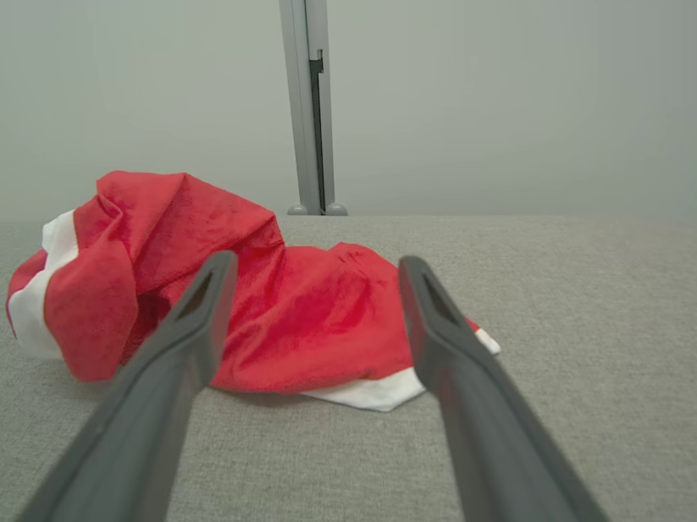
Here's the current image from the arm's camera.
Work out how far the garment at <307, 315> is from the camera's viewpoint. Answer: 24.9 centimeters
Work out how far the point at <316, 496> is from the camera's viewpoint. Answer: 18.6 centimeters
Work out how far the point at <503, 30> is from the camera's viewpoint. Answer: 57.0 centimeters
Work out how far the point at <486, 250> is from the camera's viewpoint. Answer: 36.2 centimeters
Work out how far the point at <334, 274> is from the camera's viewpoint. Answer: 27.1 centimeters
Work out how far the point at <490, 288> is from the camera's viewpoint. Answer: 31.0 centimeters
